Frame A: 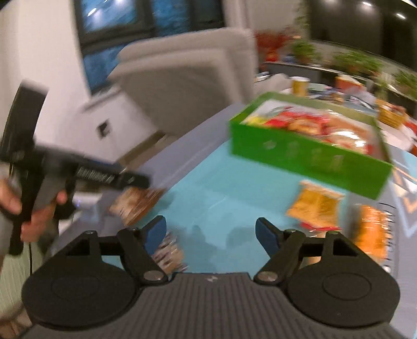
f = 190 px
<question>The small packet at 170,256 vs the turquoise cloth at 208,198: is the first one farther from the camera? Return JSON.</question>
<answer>{"estimate": false}</answer>
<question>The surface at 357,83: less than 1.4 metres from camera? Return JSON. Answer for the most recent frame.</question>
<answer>{"estimate": true}</answer>
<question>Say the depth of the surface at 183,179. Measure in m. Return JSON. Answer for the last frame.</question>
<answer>{"estimate_m": 0.314}</answer>
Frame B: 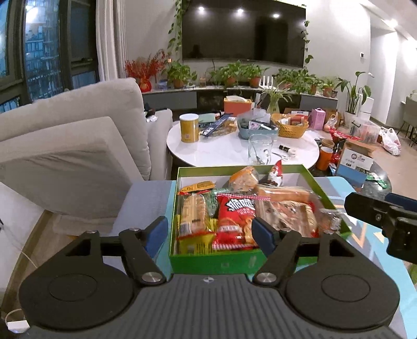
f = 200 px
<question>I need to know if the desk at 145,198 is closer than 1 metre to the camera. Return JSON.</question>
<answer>{"estimate": true}</answer>
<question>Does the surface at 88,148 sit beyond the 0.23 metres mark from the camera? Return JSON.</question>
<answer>{"estimate": true}</answer>
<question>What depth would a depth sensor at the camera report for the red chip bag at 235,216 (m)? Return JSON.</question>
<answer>{"estimate_m": 0.274}</answer>
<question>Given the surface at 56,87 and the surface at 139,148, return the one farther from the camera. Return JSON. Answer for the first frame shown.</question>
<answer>{"estimate": "surface at 139,148"}</answer>
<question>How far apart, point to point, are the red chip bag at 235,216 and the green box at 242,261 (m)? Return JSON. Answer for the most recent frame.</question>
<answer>{"estimate_m": 0.065}</answer>
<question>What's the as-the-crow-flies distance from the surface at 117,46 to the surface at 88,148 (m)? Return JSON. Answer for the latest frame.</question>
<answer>{"estimate_m": 2.103}</answer>
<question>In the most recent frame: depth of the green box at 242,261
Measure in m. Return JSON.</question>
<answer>{"estimate_m": 0.242}</answer>
